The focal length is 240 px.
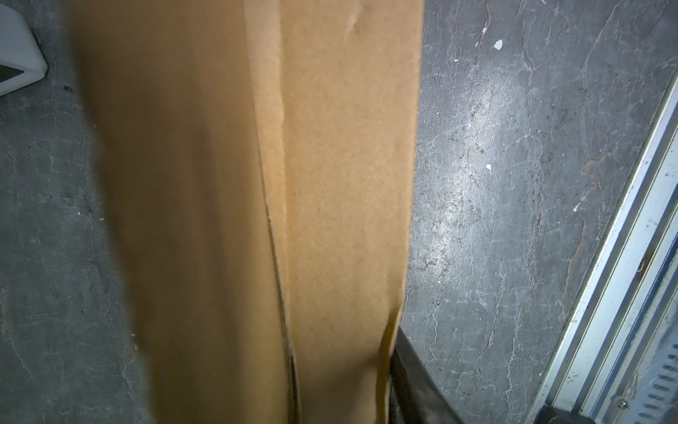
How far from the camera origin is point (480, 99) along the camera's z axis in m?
0.215

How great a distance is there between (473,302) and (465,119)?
17.0cm

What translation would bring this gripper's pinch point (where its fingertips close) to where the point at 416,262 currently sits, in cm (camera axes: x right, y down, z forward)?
(7.9, 0.7, 14.5)

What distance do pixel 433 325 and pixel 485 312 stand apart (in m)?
0.054

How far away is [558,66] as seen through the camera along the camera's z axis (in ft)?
0.685

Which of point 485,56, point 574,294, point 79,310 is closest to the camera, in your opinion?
point 485,56

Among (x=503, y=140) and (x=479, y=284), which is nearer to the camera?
(x=503, y=140)

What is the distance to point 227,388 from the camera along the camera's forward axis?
0.111 m

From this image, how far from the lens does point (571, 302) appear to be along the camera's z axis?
0.239 meters

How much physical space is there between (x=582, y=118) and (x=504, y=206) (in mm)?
97

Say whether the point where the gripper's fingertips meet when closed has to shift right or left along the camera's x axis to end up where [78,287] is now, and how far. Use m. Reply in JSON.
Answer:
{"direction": "left", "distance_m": 0.283}

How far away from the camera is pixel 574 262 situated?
0.233 m

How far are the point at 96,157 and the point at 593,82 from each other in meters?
0.471

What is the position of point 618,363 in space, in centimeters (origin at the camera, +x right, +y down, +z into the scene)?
(28.7, 15.7, 24.4)

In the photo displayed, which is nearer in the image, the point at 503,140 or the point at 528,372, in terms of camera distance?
the point at 503,140

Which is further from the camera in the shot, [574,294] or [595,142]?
[574,294]

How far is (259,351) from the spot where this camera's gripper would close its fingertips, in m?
0.033

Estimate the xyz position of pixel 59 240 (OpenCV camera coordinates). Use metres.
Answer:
(-0.296, 0.040, 0.251)

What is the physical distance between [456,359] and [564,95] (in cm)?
26.1

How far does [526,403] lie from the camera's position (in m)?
0.257

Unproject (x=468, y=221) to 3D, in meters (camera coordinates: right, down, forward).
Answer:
(0.126, 0.019, 0.231)

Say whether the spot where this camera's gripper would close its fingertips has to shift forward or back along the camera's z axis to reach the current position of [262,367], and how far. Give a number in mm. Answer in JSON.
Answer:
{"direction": "back", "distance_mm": 23}

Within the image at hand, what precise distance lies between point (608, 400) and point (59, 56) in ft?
2.086

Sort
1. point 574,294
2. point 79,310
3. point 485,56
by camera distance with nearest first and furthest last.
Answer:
point 485,56 → point 574,294 → point 79,310

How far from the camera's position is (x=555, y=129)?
0.216 metres

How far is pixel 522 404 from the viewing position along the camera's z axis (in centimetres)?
25.7

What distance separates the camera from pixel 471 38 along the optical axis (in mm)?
208
